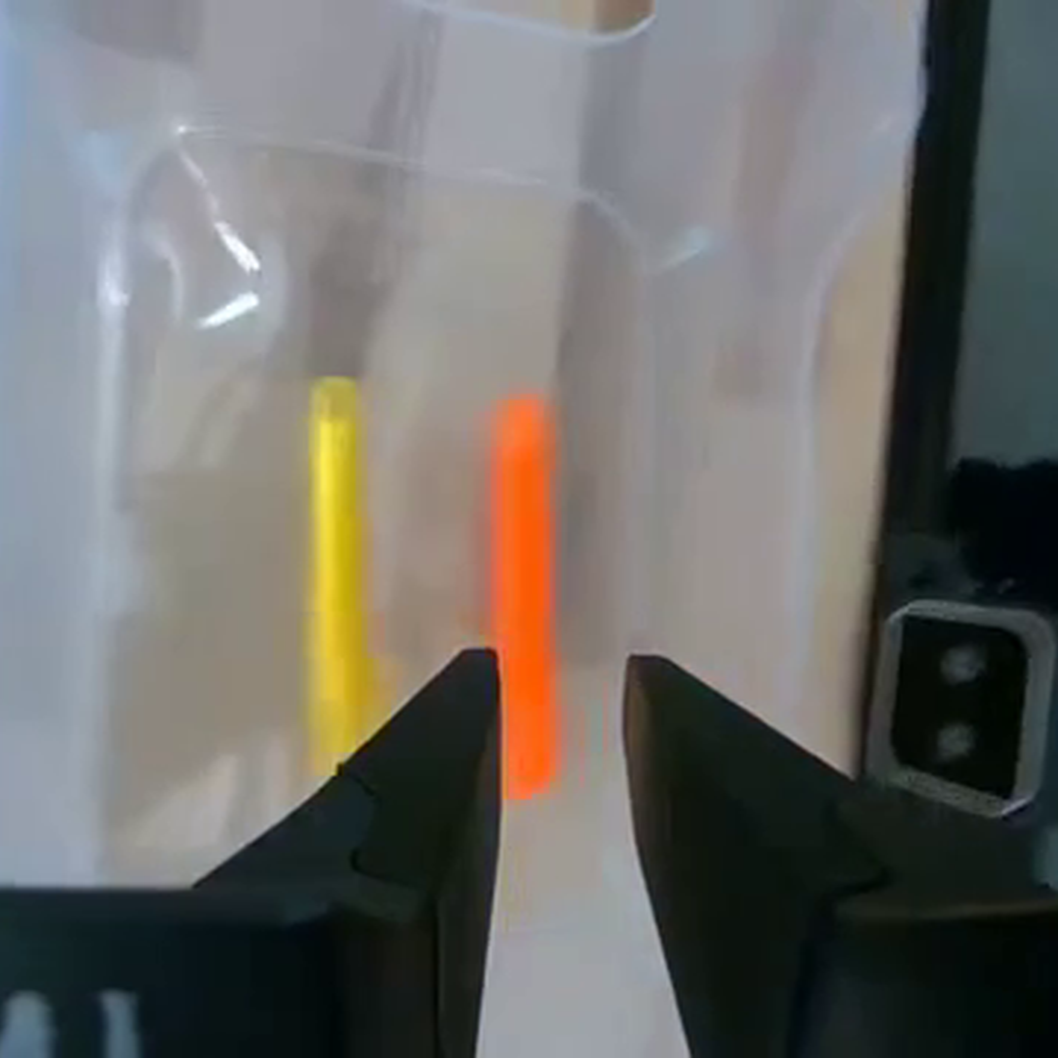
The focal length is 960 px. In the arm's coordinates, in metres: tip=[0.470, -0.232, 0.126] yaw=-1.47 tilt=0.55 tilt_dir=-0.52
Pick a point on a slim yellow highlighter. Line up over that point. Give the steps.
Slim yellow highlighter: at (345, 709)
Where the gripper would land: (377, 669)
Error right in the image ≈ -0.007 m
Error up in the image ≈ -0.008 m
Image right, in the arm's axes = (cos(yaw), sin(yaw)) = (cos(-1.47), sin(-1.47)) = (0.101, -0.995)
Image up, in the arm's axes = (-sin(yaw), cos(yaw)) = (0.995, 0.101)
Move = error right × image right + error up × image up = -0.007 × (0.101, -0.995) + (-0.008) × (0.995, 0.101) = (-0.009, 0.006) m
Target = tip + move = (0.470, -0.232) + (-0.009, 0.006) = (0.461, -0.226) m
Distance to move = √((-0.009)² + 0.006²) = 0.011 m
Lined up to begin with (within 0.02 m)? 0.011 < 0.02, so yes
